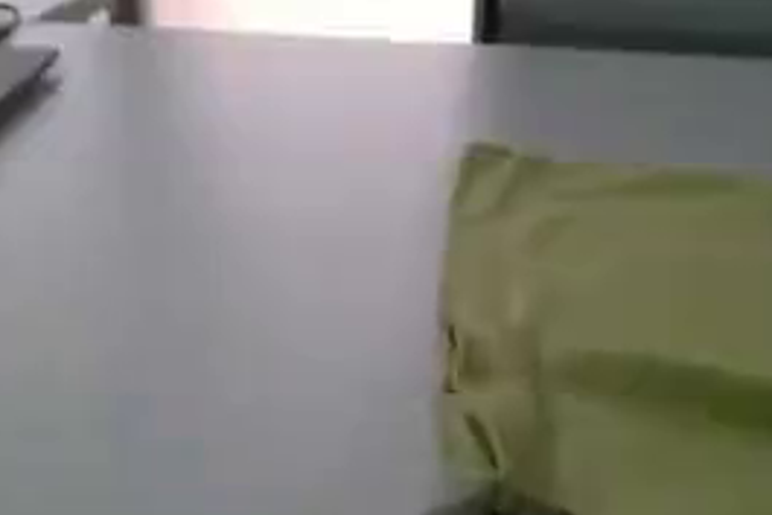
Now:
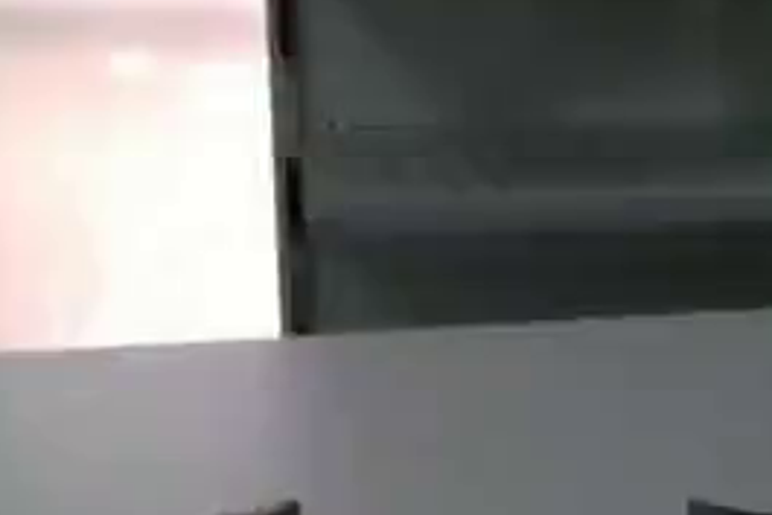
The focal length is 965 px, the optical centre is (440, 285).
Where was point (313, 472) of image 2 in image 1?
[485, 110]
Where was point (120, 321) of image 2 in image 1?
hidden
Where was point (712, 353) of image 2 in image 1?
out of view
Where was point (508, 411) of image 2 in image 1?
[638, 98]
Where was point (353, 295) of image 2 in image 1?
hidden
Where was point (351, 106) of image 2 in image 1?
out of view
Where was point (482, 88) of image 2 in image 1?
out of view
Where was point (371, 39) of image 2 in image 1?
out of view
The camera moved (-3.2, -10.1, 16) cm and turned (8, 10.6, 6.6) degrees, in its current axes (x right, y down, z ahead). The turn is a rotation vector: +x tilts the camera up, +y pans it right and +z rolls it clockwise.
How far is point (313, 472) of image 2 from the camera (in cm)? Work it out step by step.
In image 1: (485, 110)
Lens distortion: small
Corrected for the turn = (485, 110) rotated by (-8, -10.6, -6.6) degrees = (294, 252)
Parallax in y = 252 - 472 = -220 px
Pixels from centre = 252 - 285 = -33 px
Depth = (focal length * move down - pixels from centre * move ahead) / parallax = (965 * (-10.1) - (-33) * 16) / (-220) = (-9746.5 - (-528)) / (-220) = -9218.5 / (-220) = 41.9 cm
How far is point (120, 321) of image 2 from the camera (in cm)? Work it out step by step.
In image 1: hidden, so can't triangulate
Depth ~ 168.8 cm
